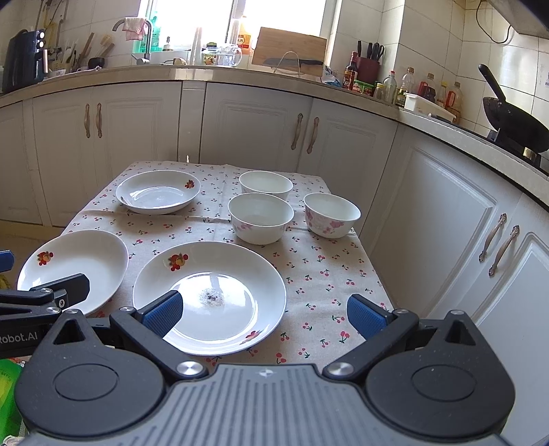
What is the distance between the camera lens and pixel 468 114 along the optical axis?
0.893 meters

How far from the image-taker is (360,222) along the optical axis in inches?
44.81

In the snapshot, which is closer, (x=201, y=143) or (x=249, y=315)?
(x=249, y=315)

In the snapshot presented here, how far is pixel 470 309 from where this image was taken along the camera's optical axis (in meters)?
0.489

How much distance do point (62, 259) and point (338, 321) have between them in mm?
416

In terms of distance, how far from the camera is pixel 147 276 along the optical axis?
0.293 m

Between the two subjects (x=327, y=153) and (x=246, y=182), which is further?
(x=327, y=153)

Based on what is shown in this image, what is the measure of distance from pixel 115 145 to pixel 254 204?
29.58 inches

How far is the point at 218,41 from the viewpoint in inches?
40.31

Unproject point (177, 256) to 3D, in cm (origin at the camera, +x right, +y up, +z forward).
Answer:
(-12.1, -2.9, 33.8)

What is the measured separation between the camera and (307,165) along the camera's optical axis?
964mm

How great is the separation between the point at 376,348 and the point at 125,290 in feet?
1.060

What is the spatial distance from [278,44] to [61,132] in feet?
3.598

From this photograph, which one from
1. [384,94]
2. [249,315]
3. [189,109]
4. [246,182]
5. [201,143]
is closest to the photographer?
[249,315]

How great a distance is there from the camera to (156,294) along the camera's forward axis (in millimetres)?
292

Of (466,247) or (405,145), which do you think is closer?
(466,247)

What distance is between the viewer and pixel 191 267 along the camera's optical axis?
343mm

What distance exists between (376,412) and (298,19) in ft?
5.311

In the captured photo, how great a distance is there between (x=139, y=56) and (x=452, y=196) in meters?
1.498

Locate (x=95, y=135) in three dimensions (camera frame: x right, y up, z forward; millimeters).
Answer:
(-683, 402, 803)

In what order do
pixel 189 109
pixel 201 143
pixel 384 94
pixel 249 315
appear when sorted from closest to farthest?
pixel 249 315 → pixel 189 109 → pixel 201 143 → pixel 384 94

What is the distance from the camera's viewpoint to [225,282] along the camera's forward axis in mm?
336

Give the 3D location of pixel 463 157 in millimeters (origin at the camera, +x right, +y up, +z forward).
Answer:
(568, 224, 545)
